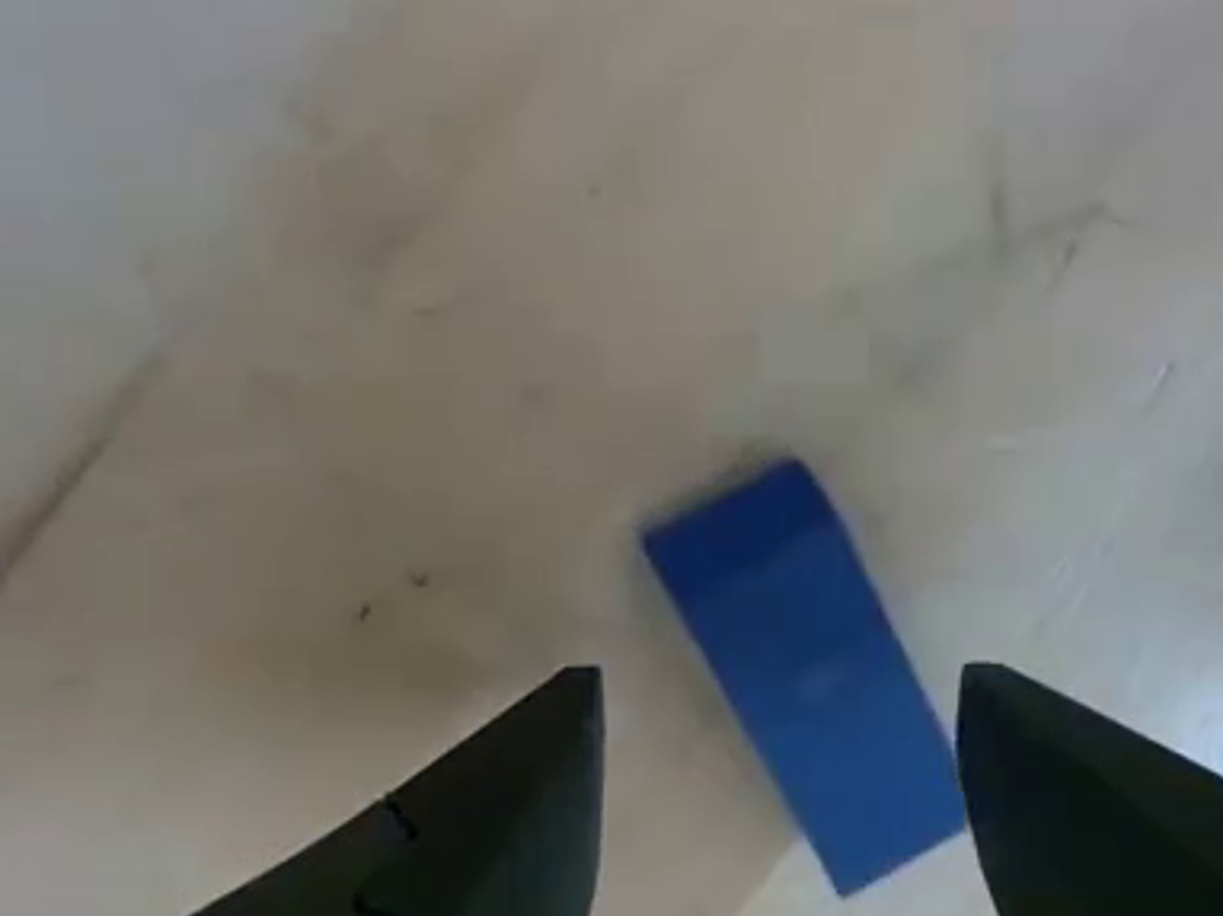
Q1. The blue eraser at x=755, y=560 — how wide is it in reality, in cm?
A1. 2

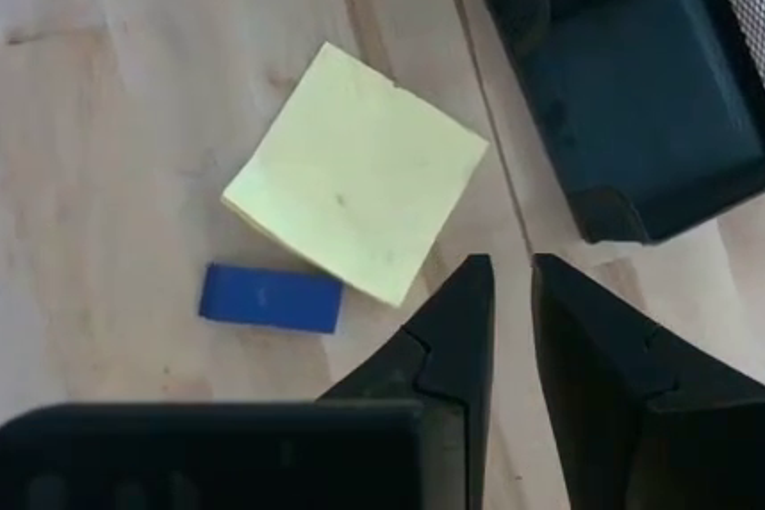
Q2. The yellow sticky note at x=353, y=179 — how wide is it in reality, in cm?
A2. 8

